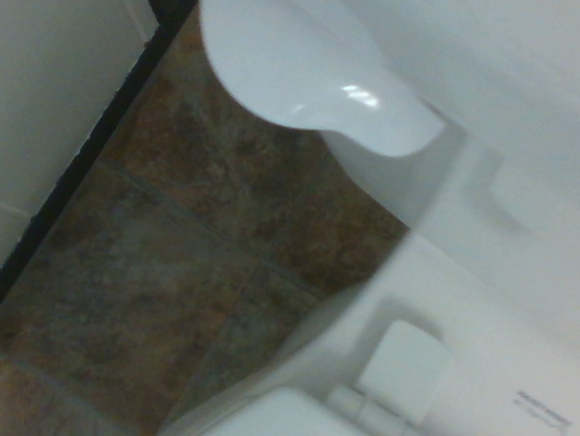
black baseboard visible? (yes/no) Yes
